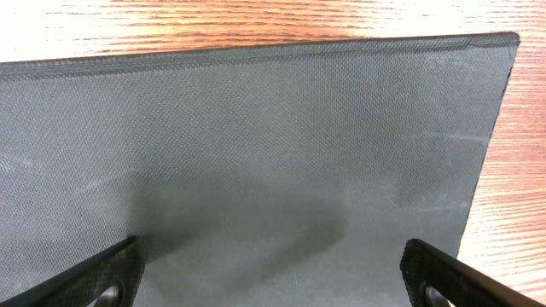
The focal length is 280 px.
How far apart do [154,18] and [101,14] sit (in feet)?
0.08

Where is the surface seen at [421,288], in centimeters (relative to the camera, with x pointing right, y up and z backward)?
(4.5, -4.1, -8.4)

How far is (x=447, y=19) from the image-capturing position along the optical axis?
0.17 meters

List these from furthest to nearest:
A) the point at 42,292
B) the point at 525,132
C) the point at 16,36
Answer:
the point at 525,132 → the point at 16,36 → the point at 42,292

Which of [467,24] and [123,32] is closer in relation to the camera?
[123,32]

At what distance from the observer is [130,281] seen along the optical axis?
0.09m

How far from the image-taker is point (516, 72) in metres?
0.20

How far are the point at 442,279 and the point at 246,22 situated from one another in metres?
0.14

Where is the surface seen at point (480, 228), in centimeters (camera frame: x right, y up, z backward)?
(18.8, -6.7, -24.9)

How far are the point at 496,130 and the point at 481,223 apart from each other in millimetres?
89

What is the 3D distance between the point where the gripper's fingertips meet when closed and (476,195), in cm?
22.1

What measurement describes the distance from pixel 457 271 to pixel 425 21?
157 mm

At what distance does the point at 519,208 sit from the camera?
25.0cm

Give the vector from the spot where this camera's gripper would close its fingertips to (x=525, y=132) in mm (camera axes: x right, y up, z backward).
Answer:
(201, 51, -123)

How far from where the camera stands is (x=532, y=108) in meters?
0.21

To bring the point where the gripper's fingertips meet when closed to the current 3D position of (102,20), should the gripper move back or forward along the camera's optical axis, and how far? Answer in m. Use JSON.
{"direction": "forward", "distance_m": 0.040}

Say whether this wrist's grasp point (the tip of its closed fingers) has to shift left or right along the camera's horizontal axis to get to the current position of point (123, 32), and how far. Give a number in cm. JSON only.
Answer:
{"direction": "left", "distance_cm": 7.5}

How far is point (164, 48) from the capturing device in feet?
0.48

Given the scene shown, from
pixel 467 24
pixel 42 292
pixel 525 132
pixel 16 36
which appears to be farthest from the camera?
pixel 525 132

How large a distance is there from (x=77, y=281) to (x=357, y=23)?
0.17 m

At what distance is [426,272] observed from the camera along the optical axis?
81mm

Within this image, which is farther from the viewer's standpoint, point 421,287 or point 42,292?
point 421,287

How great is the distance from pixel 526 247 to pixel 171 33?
0.37m

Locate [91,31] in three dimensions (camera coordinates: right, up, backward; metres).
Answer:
(-0.090, 0.061, -0.136)

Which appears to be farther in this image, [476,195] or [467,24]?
[476,195]

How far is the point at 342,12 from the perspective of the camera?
157 millimetres

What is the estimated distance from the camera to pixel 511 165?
0.23 m
